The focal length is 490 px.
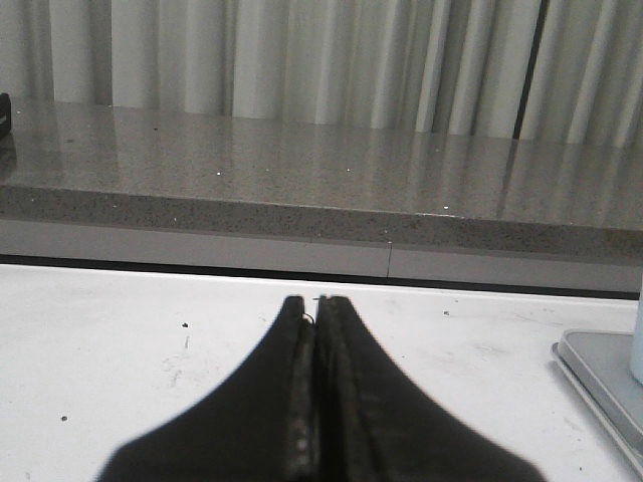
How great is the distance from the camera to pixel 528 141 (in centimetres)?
117.6

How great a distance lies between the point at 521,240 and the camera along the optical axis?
589 mm

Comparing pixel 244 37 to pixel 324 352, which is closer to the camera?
pixel 324 352

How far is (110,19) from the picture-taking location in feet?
3.589

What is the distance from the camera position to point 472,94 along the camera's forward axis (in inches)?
46.00

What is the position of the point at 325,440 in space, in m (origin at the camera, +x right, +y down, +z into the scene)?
(0.000, 0.039, 0.086)

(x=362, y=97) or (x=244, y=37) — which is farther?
(x=362, y=97)

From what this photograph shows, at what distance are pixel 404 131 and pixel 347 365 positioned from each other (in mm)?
1118

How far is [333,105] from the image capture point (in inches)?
45.71

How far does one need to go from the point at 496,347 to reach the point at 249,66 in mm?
850

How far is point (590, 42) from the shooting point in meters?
1.129

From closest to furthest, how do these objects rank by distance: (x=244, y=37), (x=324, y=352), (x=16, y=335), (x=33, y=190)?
(x=324, y=352) < (x=16, y=335) < (x=33, y=190) < (x=244, y=37)

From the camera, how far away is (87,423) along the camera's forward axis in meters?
0.357

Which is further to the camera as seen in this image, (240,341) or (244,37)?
(244,37)

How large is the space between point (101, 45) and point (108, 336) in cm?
88.0

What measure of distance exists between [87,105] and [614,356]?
1100 mm

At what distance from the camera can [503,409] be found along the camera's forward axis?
410 mm

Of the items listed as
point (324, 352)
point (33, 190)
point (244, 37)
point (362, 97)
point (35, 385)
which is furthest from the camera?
point (362, 97)

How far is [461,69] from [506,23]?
0.137 metres

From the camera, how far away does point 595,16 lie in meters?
1.112

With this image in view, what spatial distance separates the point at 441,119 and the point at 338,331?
1.168 m

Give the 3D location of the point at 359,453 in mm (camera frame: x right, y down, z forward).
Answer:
(5, 31, 65)

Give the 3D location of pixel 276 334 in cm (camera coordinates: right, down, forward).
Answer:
(-0.9, 2.4, 10.1)
